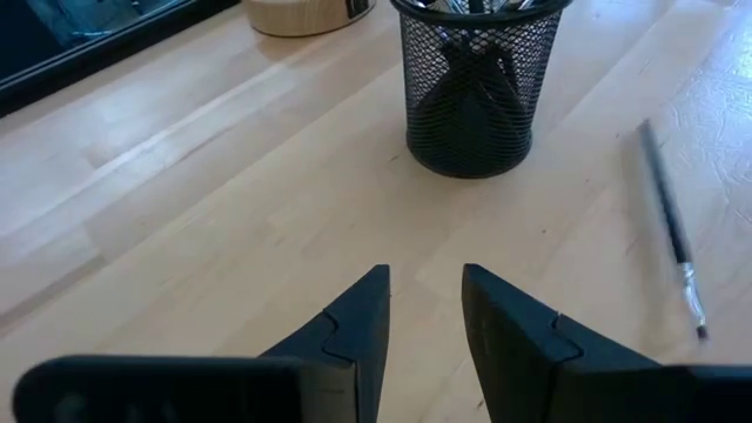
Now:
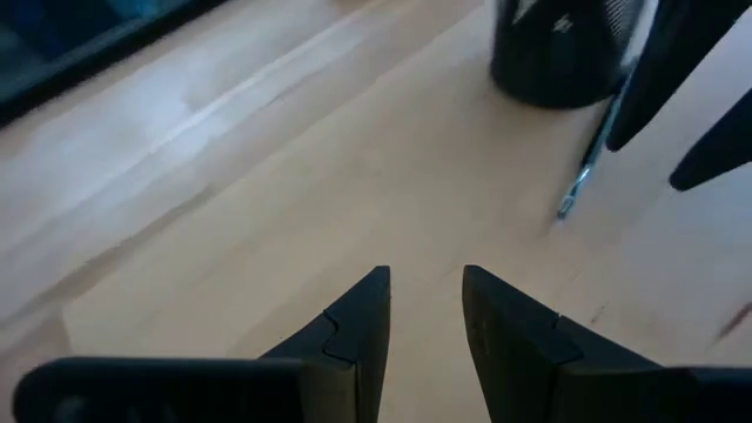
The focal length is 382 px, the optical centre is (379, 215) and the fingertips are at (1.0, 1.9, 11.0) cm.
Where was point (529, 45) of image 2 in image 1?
[439, 119]
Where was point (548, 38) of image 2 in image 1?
[456, 113]
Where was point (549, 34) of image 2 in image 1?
[460, 110]
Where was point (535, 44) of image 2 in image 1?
[445, 118]
